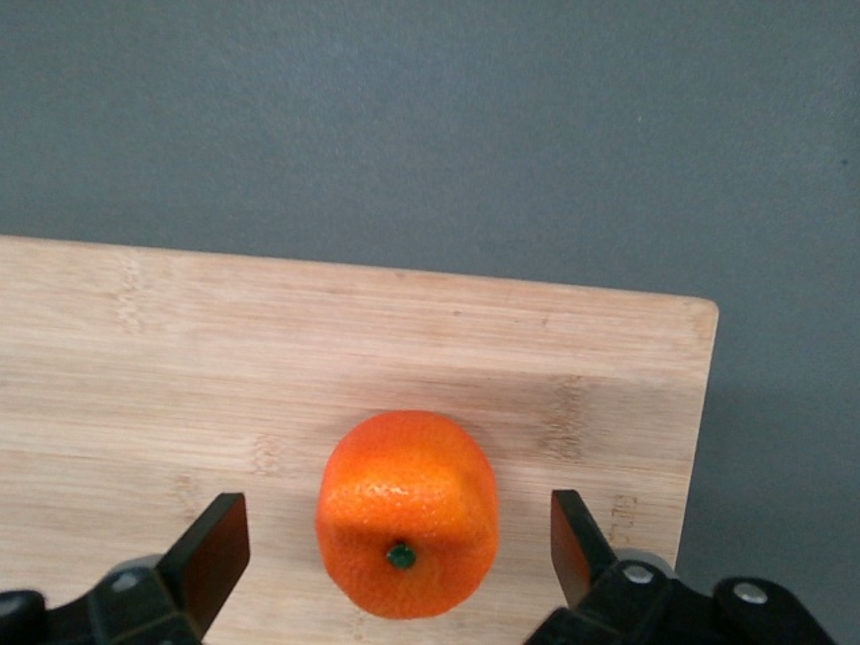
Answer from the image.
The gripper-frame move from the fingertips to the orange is 0.2 cm to the right, 0.5 cm up and 0.2 cm forward.
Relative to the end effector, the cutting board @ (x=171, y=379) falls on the left.
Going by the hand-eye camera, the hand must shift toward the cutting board up.
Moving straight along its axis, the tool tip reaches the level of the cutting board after 5.8 cm.
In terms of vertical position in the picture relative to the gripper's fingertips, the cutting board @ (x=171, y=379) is further up.
